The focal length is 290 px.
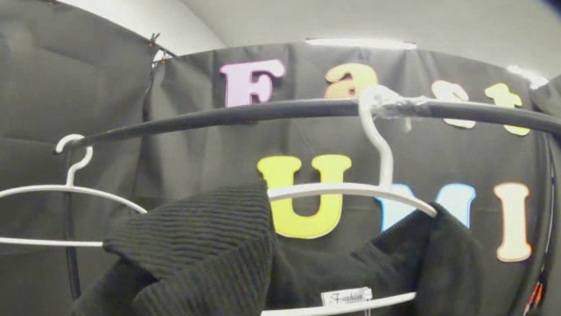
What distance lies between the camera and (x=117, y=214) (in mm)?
982

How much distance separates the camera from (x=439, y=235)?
0.241 metres

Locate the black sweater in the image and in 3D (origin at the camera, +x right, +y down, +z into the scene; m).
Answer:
(202, 277), at (-0.029, 0.051, 0.094)

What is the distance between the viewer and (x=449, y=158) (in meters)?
0.829

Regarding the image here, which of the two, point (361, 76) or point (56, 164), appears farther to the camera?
point (361, 76)

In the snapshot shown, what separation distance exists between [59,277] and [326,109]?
1051mm

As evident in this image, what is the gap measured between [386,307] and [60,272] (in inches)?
41.04

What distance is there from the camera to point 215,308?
0.296 feet

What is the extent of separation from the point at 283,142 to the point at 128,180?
66.5 centimetres

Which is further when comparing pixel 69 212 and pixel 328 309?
pixel 69 212

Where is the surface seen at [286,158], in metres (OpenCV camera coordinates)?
(0.022, 0.003, 0.998)

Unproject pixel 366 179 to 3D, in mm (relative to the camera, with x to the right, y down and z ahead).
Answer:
(286, 71, 899)

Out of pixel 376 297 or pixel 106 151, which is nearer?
pixel 376 297

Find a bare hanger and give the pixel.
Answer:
(45, 211)

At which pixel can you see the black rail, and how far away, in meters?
(272,111), 0.286 meters

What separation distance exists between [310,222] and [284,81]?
0.659 metres

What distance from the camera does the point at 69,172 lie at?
38.0 cm

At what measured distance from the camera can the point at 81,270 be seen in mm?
733

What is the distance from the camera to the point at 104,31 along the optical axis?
103.4 cm

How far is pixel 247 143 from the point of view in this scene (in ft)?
3.473
